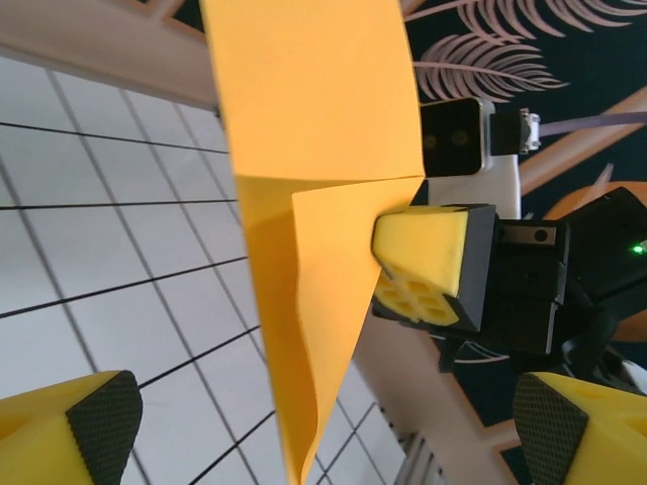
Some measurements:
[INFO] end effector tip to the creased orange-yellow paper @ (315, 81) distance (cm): 10.6
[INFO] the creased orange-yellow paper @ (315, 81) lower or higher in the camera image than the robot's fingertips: higher
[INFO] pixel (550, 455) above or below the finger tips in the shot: below
